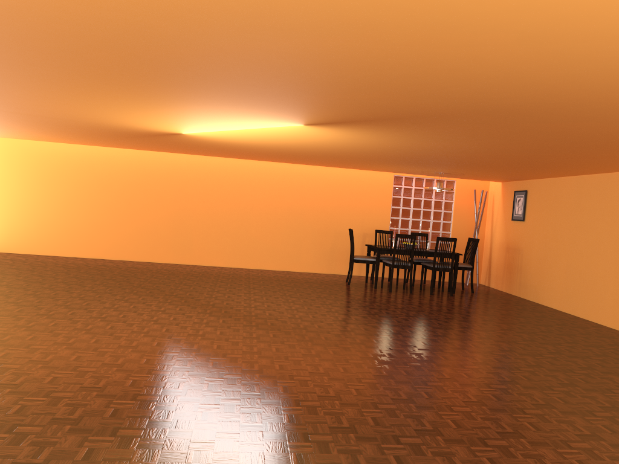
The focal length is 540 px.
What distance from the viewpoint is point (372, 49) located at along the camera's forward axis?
87.9 inches

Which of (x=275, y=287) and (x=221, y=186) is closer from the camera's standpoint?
(x=275, y=287)

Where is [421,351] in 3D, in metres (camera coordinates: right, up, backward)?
(0.87, -0.93, -4.16)

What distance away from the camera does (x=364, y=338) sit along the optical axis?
4437 mm

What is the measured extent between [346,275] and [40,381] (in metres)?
6.32

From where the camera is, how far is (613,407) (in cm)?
318

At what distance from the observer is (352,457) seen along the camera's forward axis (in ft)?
7.41

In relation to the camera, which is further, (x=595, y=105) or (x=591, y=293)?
(x=591, y=293)

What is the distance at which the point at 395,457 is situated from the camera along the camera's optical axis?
90.2 inches

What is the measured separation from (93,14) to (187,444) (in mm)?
1778

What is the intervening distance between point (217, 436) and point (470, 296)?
5.78 meters

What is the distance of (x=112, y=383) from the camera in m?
2.92

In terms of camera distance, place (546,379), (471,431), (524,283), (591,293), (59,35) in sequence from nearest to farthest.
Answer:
1. (59,35)
2. (471,431)
3. (546,379)
4. (591,293)
5. (524,283)

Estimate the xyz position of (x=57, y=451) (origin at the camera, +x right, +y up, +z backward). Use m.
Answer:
(-0.99, -0.86, -2.11)

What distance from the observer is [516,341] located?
4811mm

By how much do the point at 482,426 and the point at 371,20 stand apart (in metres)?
2.03

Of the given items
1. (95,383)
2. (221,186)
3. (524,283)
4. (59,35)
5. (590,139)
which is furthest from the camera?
(221,186)

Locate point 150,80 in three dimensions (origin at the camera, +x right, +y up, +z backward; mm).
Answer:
(-943, 896, -3174)

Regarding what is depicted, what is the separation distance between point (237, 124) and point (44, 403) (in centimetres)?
280

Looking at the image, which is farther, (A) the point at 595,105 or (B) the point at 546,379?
(B) the point at 546,379

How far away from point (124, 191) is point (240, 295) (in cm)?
340

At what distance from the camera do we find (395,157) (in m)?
6.24

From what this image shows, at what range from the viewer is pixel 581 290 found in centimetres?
643
